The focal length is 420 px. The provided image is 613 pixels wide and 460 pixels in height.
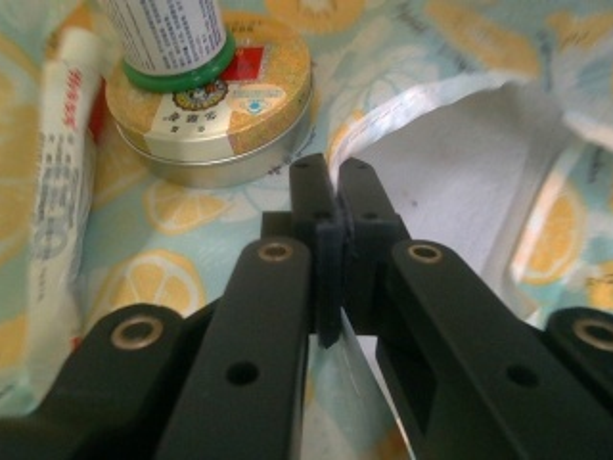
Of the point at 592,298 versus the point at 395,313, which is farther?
the point at 592,298

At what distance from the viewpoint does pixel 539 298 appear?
176mm

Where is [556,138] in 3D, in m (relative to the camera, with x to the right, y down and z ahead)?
(0.120, -0.044, 0.200)

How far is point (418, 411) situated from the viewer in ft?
0.229

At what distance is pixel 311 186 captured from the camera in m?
0.097

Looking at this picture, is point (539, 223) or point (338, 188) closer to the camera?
point (338, 188)

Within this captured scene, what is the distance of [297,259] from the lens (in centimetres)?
7.5

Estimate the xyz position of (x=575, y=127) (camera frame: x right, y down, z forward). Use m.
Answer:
(0.122, -0.047, 0.190)

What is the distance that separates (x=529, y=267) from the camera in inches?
7.12

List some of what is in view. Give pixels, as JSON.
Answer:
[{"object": "white tube", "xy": [62, 192]}, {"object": "round tin", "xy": [219, 110]}, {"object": "green band", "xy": [182, 81]}]

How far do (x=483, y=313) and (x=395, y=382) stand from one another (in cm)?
2.6

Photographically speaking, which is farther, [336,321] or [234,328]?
[336,321]

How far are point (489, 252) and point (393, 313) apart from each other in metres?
0.123

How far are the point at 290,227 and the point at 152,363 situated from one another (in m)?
0.045

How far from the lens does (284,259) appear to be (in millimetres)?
75

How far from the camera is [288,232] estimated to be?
0.092m

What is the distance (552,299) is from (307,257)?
146 millimetres

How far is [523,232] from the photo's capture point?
18.7 cm
